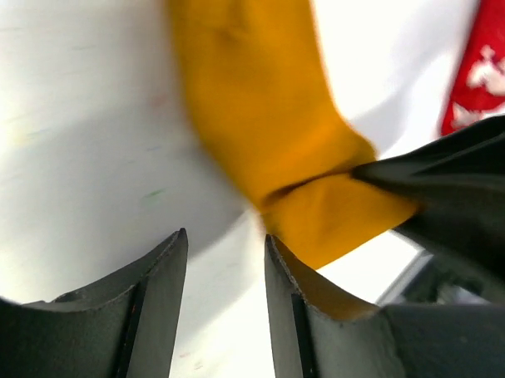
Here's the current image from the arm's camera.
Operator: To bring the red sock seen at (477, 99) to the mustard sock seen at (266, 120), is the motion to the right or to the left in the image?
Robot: Left.
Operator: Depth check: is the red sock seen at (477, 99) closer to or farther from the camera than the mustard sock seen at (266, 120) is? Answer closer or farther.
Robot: Farther.
